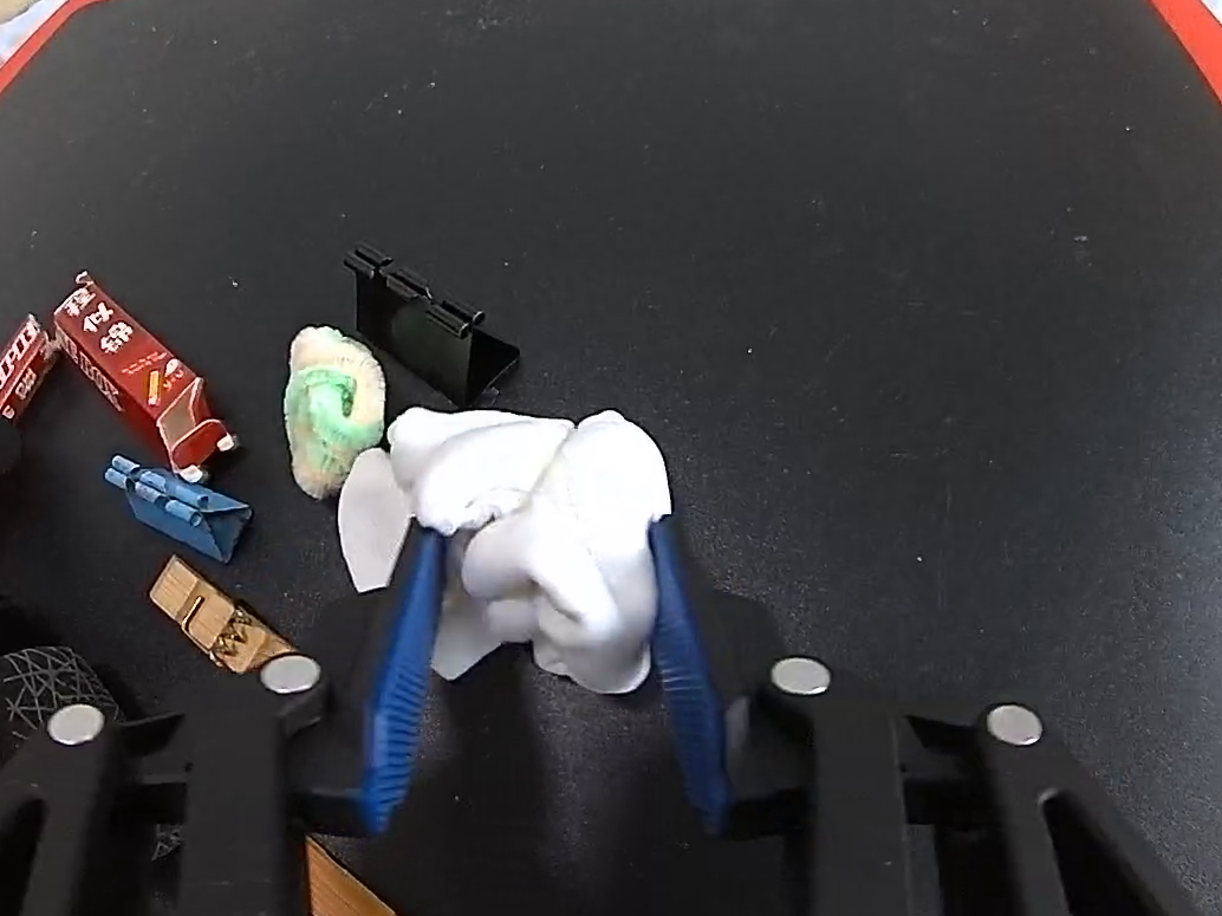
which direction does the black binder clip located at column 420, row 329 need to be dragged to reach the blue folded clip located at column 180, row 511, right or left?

Left

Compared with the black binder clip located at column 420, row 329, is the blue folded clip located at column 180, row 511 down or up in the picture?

Down

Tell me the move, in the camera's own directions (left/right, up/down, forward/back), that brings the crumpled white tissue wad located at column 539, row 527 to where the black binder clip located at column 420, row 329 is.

Left by 2.6 centimetres, up by 3.2 centimetres, forward by 5.0 centimetres

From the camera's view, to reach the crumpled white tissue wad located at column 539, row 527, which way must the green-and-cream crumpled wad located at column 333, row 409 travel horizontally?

Right

